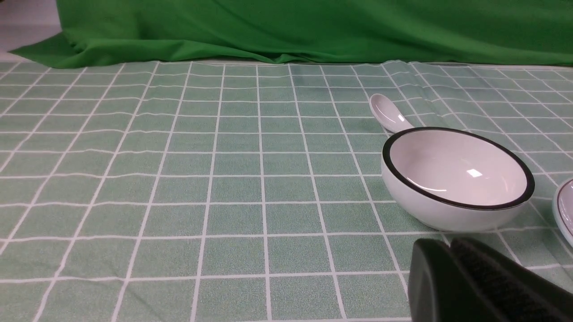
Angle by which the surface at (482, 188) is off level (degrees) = 44°
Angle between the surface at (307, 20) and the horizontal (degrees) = 89°
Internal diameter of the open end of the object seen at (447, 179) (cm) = 10 centimetres
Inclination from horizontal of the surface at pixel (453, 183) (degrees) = 26°
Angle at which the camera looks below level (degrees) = 35°
